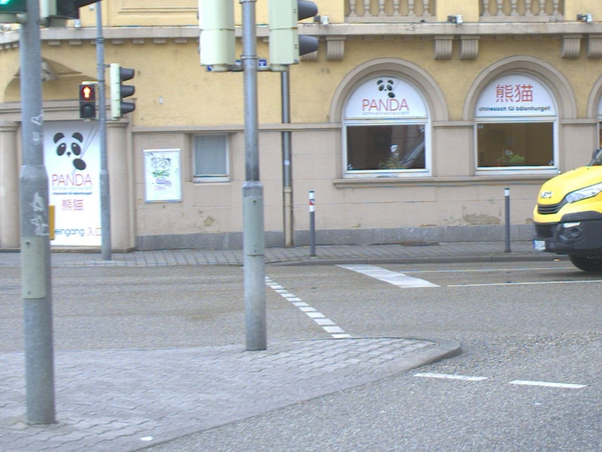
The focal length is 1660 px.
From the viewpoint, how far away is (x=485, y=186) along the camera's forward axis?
94.6ft

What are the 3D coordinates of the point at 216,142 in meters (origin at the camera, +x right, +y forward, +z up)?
(-1.46, 28.67, 1.44)

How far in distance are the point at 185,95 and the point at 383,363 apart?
16.6 m

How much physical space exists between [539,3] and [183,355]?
1748cm

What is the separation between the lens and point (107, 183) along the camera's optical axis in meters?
28.8

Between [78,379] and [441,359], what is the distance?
2.76 metres

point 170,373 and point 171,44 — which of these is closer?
point 170,373

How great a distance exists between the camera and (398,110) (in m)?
28.9

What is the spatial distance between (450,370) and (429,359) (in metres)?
0.24

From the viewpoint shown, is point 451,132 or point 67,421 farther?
point 451,132

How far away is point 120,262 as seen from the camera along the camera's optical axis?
26.1 metres

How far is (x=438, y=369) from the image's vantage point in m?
12.0

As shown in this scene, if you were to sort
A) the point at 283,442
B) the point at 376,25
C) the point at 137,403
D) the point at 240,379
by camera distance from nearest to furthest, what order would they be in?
the point at 283,442
the point at 137,403
the point at 240,379
the point at 376,25

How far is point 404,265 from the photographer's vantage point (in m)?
24.9

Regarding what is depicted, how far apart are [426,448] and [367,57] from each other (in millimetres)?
20067

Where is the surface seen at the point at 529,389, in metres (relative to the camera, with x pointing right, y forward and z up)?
(1.53, 11.07, -1.08)

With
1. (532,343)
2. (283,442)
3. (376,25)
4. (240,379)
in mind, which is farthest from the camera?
(376,25)

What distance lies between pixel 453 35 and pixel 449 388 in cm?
1787

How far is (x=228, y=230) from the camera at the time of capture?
93.1ft

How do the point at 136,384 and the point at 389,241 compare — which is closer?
the point at 136,384

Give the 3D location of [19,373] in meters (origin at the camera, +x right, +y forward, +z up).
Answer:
(-1.92, 11.42, -1.00)

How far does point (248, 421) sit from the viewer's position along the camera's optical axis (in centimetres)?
973

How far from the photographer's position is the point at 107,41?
1100 inches
